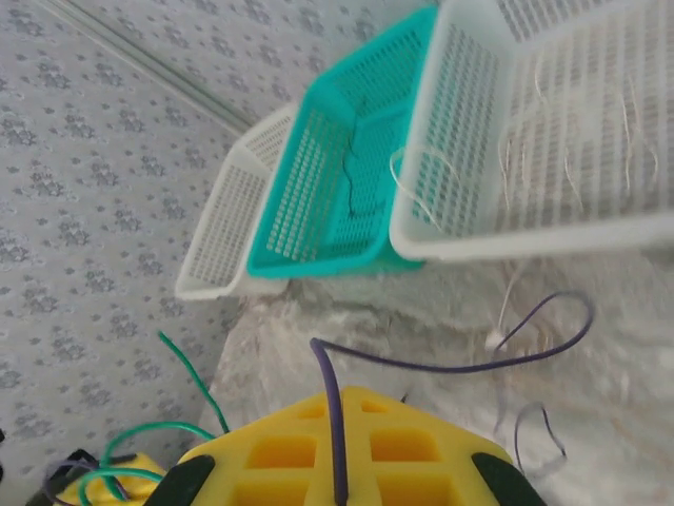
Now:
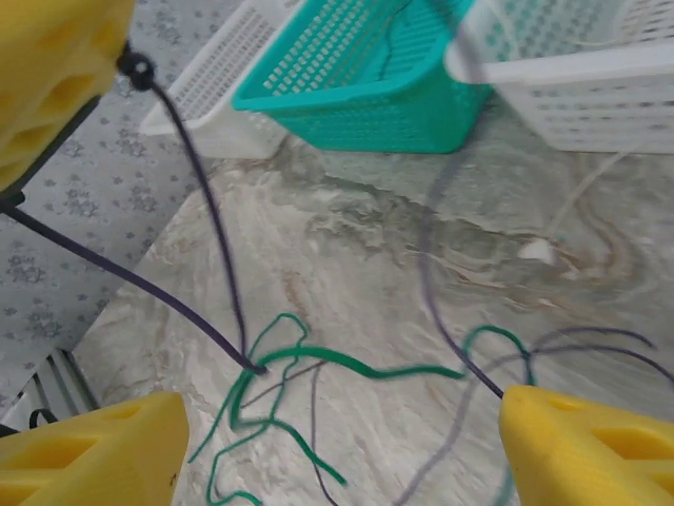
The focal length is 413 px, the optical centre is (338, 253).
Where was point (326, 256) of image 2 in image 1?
[355, 371]
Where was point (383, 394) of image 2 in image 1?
hidden
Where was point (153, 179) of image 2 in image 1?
[195, 328]
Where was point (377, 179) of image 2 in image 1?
[373, 298]
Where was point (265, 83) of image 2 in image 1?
[267, 246]
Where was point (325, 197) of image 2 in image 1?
[339, 319]
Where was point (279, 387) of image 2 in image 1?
hidden
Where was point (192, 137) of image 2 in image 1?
[221, 296]
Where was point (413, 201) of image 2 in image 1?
[404, 314]
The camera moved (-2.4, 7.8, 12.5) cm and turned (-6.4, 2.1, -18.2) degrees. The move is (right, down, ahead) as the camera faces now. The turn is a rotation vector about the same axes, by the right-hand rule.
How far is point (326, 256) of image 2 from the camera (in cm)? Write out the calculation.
In image 1: (355, 371)
Lens distortion: small
With the camera's turn undone = (355, 371) rotated by (6.4, -2.1, 18.2) degrees = (310, 320)
Parallax in y = 320 - 256 = 64 px
Pixels from centre = 320 - 253 = 67 px
Depth = (focal length * move down - pixels from centre * move ahead) / parallax = (413 * 7.8 - 67 * 12.5) / 64 = (3221.4 - 837.5) / 64 = 2383.9 / 64 = 37.2 cm
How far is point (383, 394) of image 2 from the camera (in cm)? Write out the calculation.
In image 1: hidden, so can't triangulate
Depth: about 27.0 cm
